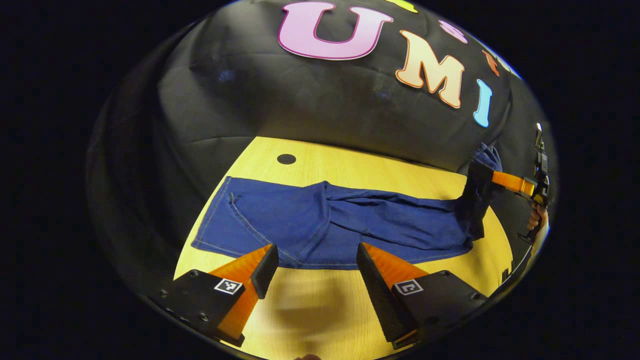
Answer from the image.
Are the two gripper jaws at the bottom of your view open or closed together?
Open, with a gap between

How far away does the jeans at (x=320, y=222) sit from the point where this was shot? Reply in plain English.
279 millimetres, roughly.

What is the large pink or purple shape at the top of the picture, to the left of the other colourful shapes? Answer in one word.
Letter

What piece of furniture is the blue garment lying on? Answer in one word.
Table

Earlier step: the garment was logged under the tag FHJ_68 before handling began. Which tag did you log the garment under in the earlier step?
The garment was logged under the tag FHJ_68.

